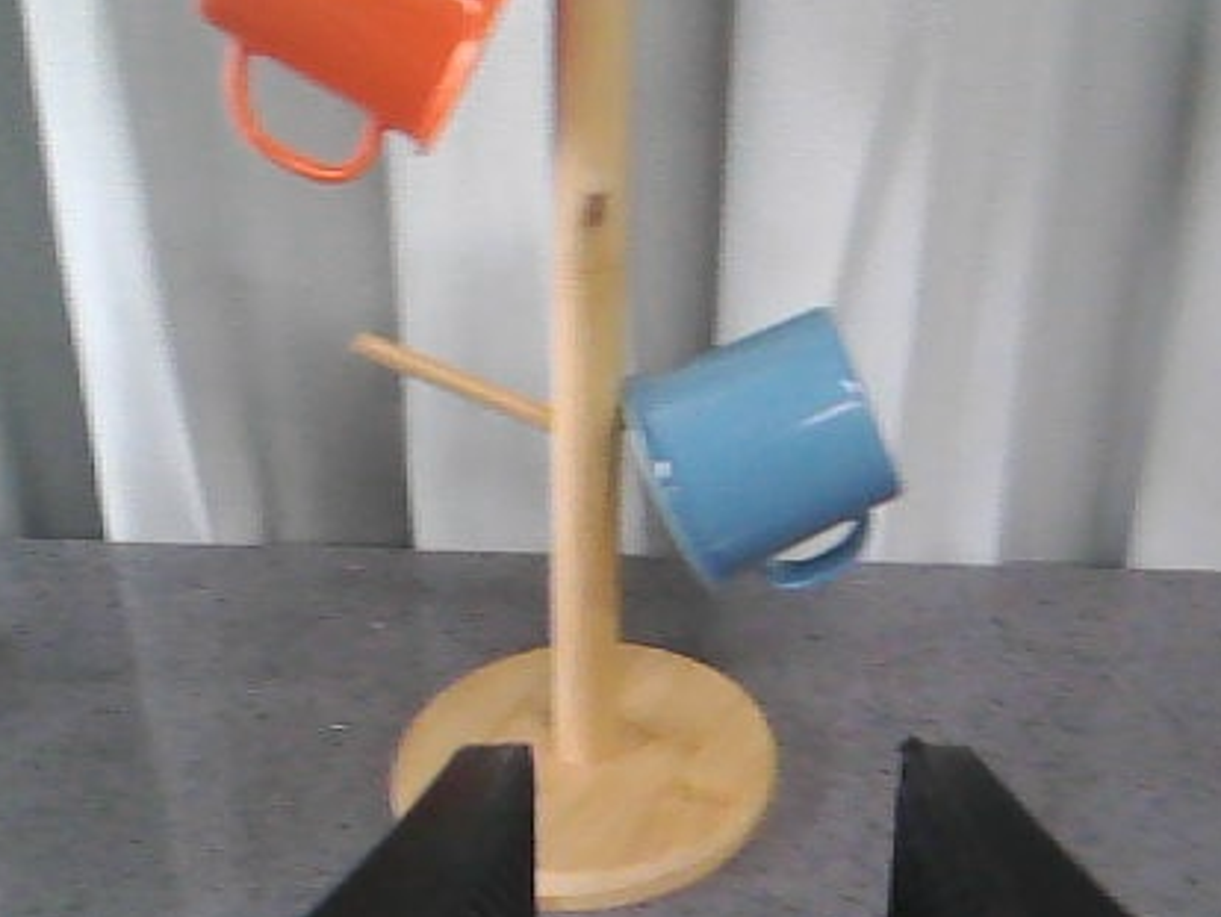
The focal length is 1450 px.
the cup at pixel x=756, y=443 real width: 7.0 centimetres
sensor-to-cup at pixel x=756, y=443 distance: 43.1 centimetres
